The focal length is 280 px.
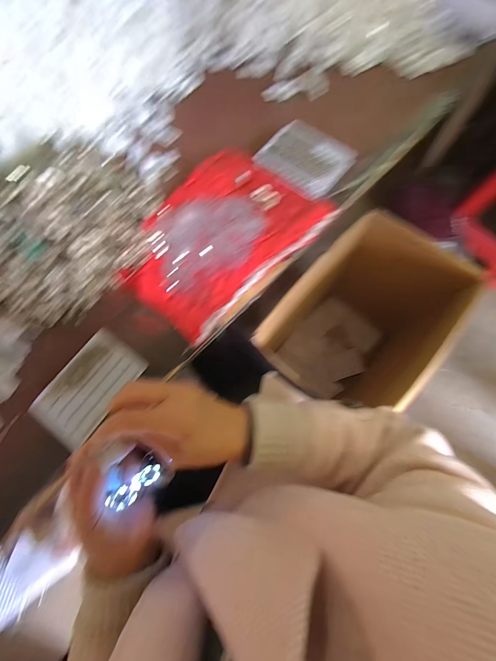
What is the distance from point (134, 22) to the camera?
1.649ft

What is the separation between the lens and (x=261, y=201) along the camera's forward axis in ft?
1.49

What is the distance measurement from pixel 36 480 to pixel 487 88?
157.0 centimetres

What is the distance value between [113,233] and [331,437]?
0.40 m

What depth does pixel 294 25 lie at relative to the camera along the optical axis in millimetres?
562

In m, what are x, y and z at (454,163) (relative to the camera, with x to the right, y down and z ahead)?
(0.818, -0.662, 1.098)

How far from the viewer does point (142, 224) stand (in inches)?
17.36

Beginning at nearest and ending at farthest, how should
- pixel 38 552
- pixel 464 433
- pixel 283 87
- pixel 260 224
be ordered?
pixel 260 224, pixel 283 87, pixel 38 552, pixel 464 433

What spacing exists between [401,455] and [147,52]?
776mm

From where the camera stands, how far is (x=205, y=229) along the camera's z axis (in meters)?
0.45

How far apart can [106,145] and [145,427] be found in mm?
497

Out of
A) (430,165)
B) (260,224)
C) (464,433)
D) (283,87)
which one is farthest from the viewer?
(430,165)

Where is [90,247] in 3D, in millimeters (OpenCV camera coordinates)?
(-220, -116, 388)

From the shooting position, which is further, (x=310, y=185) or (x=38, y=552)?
(x=38, y=552)

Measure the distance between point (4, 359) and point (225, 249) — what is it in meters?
0.34

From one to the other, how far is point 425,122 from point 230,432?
0.65 metres

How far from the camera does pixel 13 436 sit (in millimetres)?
370

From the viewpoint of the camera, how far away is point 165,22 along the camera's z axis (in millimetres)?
535

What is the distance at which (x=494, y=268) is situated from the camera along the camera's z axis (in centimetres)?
109.0

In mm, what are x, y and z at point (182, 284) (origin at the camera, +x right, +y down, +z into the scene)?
(-100, -70, 422)

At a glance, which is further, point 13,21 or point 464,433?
point 464,433

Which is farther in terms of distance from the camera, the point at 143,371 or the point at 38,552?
the point at 38,552

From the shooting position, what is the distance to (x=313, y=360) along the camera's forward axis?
1.11 metres
